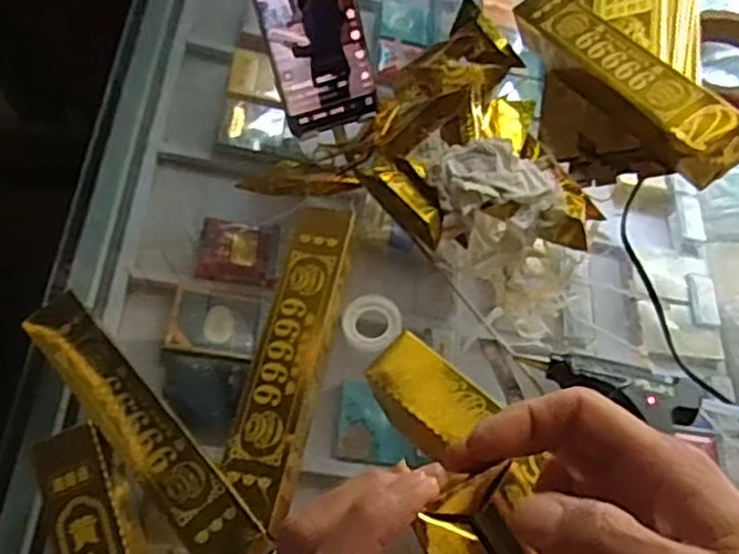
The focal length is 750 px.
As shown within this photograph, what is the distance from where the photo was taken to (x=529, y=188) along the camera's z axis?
0.55 metres

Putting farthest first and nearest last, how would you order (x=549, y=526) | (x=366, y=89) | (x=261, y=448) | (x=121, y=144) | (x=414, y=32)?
(x=414, y=32)
(x=121, y=144)
(x=366, y=89)
(x=261, y=448)
(x=549, y=526)

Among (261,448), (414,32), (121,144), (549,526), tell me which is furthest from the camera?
(414,32)

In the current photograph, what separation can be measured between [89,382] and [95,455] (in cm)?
4.6

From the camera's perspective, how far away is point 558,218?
0.54 m

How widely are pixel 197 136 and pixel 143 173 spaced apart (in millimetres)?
63

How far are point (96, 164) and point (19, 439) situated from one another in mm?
235

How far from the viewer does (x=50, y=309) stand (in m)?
0.52

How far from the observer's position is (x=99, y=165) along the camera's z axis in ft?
2.07

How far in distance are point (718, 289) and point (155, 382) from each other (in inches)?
22.00

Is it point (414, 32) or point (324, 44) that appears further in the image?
point (414, 32)

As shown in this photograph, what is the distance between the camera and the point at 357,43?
56.1 cm

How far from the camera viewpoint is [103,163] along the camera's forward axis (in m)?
0.63

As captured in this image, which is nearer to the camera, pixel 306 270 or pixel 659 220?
pixel 306 270

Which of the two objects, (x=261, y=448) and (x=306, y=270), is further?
(x=306, y=270)

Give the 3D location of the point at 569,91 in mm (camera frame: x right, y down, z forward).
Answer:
(163, -152, 610)

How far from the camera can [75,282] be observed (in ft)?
1.90

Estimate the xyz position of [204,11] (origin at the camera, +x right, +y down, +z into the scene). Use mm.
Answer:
(-162, -260, 736)

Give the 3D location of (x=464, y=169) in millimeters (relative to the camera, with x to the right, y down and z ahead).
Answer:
(72, -81, 568)

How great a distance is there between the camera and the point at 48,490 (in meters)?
0.46

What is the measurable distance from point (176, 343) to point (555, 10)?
1.340 feet

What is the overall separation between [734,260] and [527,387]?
14.96 inches

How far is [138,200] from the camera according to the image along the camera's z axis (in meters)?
0.64
